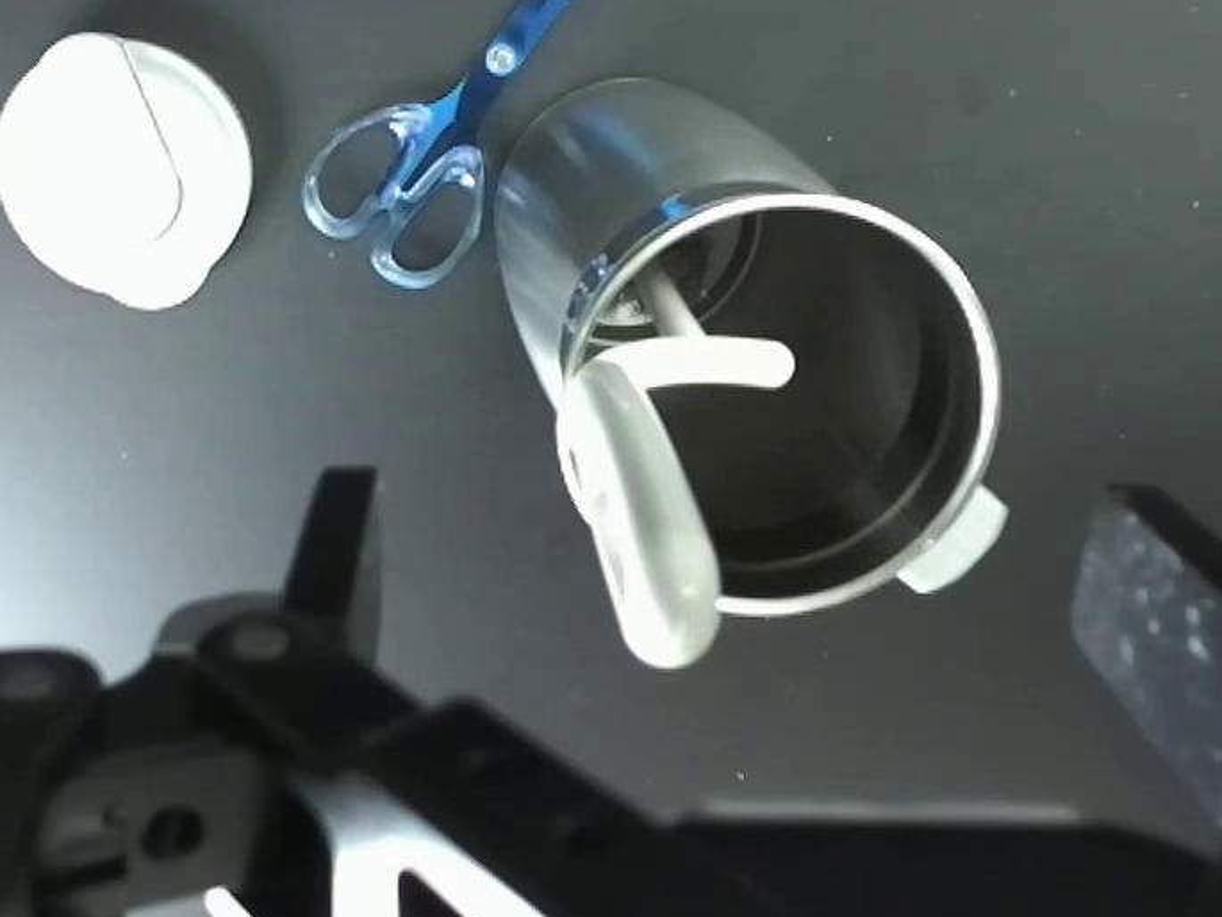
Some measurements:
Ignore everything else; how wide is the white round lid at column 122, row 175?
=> Approximately 8.9cm.
